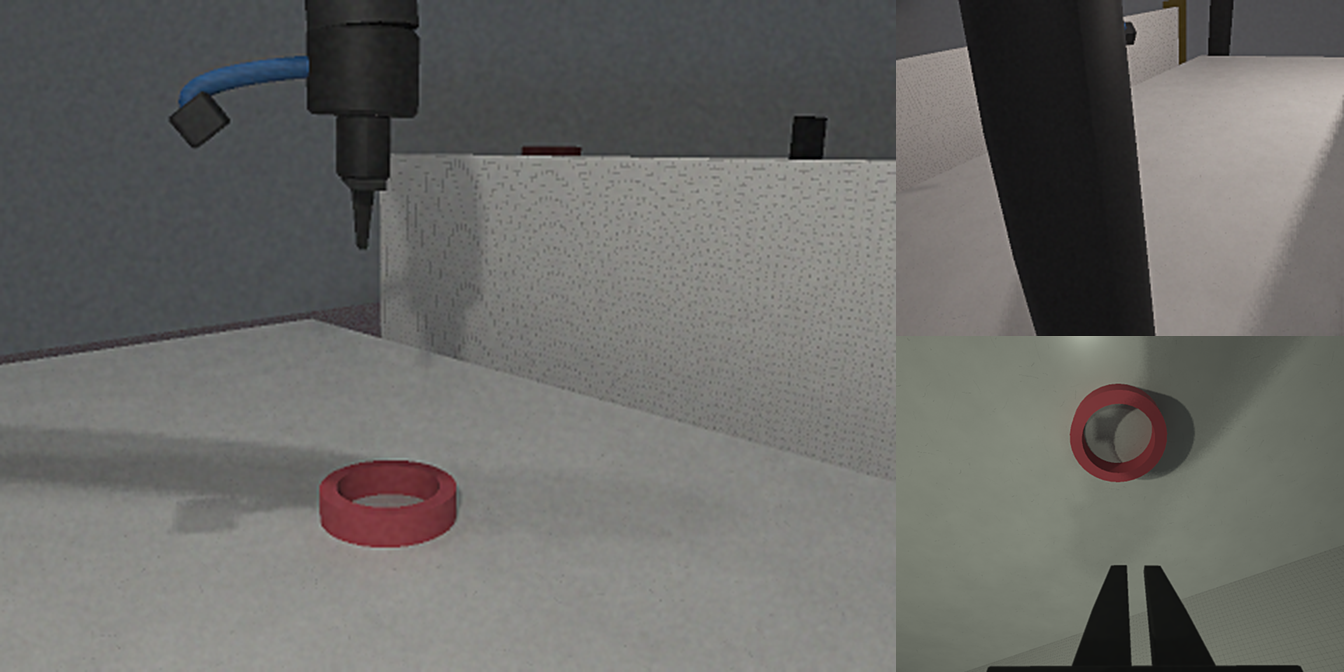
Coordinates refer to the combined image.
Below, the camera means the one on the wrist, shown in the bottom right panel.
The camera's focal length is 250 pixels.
Estimate the distance from the fingertips to the roll of tape @ x=1126, y=467. (in mm) Roughly is fine. Format: JSON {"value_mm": 194}
